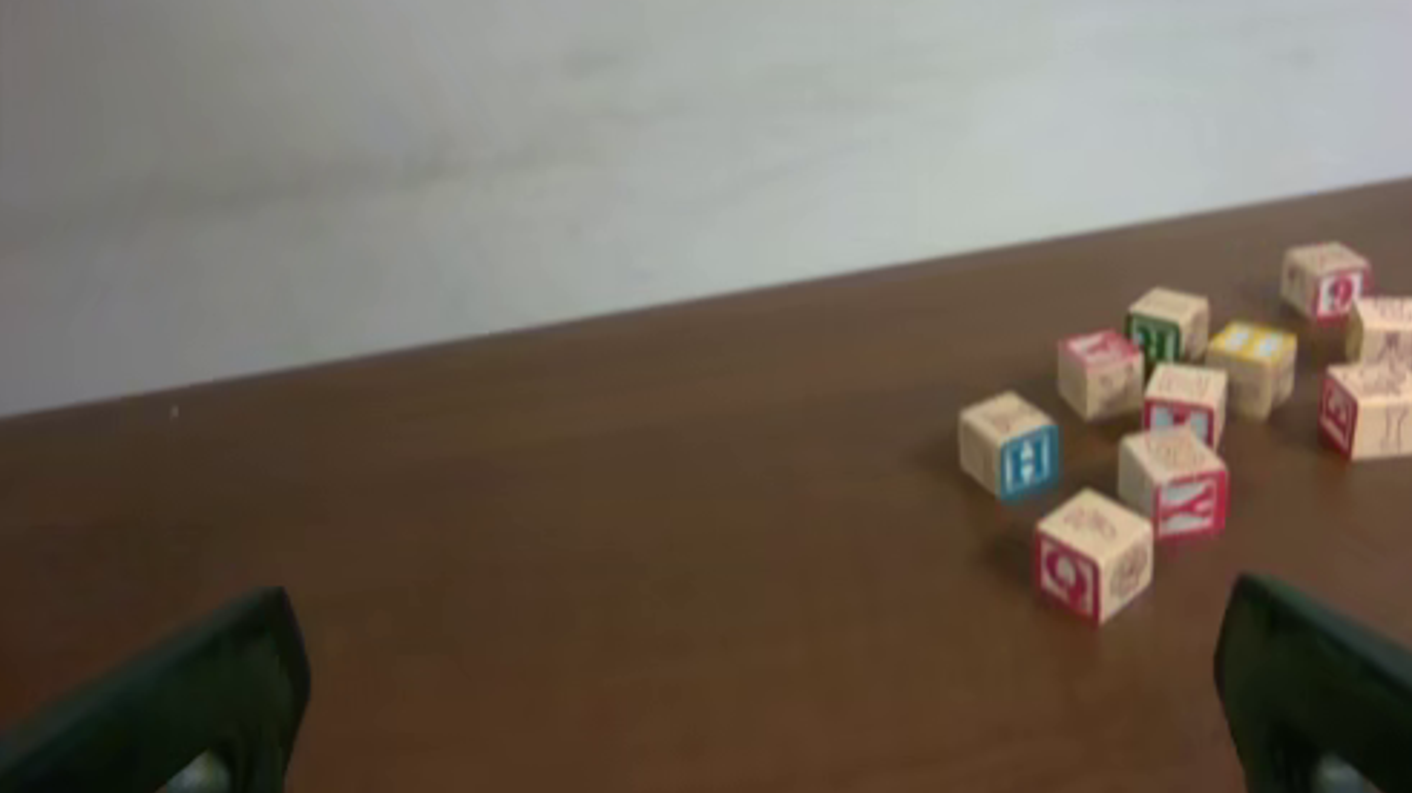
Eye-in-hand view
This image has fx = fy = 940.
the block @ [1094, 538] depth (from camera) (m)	0.337
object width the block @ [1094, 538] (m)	0.046
